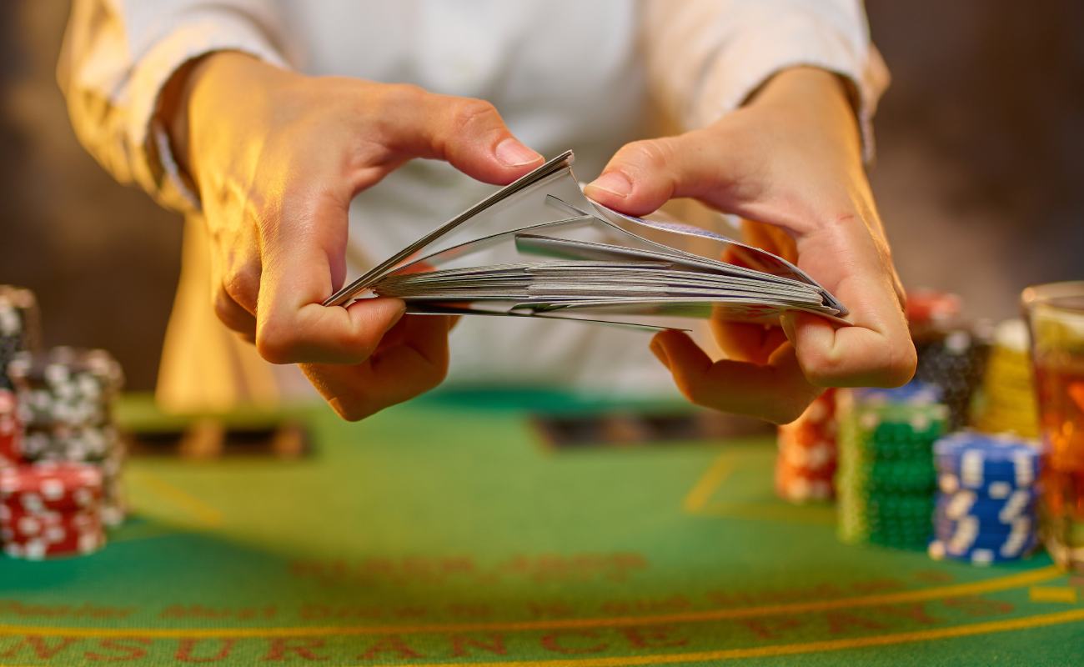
### Could you estimate how far the fanned playing cards is from the camera (cm)? Roughly is fine. Just the number.
54

### Which of the two, the blue poker chip at pixel (986, 460) or the fanned playing cards, is bigger when measured along its longest axis?
fanned playing cards

### Measure how far the fanned playing cards at pixel (584, 263) and the blue poker chip at pixel (986, 460) are from each other. Measure in cm. Roughly is fine. Just the number.
21

### Estimate the camera's range to the blue poker chip at pixel (986, 460). Measure in cm. Roughly is fine. Just the number.
67

